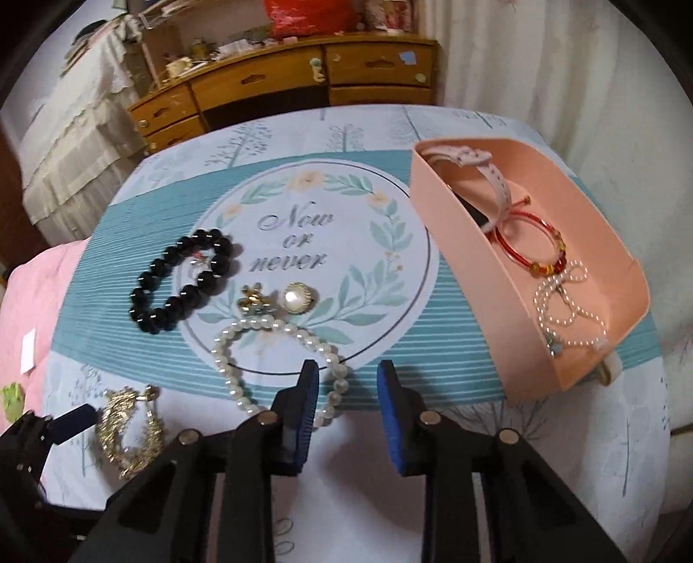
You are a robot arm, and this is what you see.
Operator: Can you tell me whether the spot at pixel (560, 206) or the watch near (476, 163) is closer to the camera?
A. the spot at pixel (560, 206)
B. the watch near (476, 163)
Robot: B
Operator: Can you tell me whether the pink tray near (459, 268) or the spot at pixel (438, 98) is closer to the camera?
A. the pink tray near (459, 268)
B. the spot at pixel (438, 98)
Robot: A
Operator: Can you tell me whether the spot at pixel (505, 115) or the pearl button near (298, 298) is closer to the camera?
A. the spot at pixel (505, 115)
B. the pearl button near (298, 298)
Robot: B
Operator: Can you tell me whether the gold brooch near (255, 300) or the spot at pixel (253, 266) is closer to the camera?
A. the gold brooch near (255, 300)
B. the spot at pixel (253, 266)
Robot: A
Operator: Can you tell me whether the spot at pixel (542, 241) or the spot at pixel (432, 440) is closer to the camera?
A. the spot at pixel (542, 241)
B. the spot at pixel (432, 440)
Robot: B
